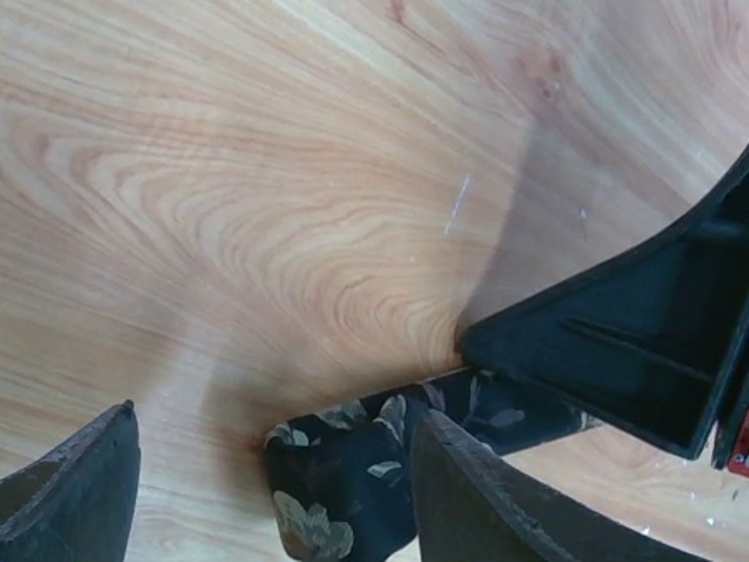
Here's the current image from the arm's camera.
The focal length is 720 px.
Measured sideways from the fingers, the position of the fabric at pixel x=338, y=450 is 16 mm to the right.
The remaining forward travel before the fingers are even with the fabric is 14 mm.
